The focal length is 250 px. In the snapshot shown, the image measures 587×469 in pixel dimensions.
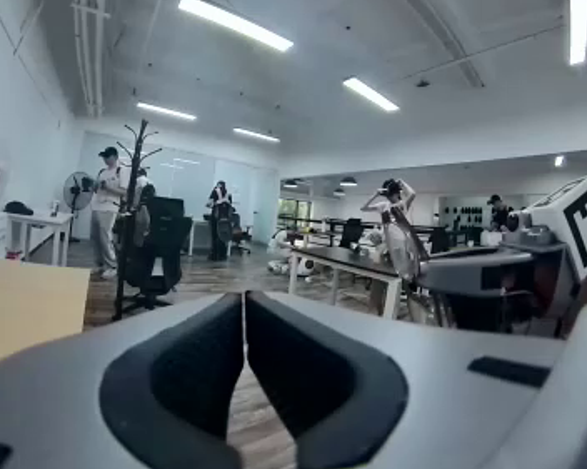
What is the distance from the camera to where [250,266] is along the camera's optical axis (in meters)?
4.895

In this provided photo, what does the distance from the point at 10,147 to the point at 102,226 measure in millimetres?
1445

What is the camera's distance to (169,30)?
2597 millimetres

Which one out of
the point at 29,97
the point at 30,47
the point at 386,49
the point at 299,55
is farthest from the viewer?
the point at 299,55

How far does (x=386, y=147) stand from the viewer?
190.98 inches

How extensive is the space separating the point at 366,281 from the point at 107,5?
5.136 meters

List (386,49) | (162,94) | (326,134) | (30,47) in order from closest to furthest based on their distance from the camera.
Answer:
(30,47), (386,49), (162,94), (326,134)

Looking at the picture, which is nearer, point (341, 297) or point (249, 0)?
point (249, 0)

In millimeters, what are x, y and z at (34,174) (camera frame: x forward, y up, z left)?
(2040, 535, 3176)

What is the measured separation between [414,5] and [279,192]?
166.81 inches

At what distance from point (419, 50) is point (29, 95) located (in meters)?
5.021

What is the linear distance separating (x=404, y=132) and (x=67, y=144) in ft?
22.056

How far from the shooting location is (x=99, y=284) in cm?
243.0

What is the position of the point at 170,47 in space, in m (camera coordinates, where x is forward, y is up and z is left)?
(3.015, 3.031, 1.952)

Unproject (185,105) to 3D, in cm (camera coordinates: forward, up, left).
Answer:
(452.0, 270.0, 226.4)

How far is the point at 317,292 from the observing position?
3861mm

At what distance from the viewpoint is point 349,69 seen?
3655mm

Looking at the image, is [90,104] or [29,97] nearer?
[29,97]

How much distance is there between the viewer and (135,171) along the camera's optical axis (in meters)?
1.587

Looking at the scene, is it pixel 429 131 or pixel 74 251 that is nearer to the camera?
pixel 74 251

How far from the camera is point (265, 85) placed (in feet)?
14.228

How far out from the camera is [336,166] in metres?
5.375

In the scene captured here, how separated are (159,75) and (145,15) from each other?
1801 millimetres
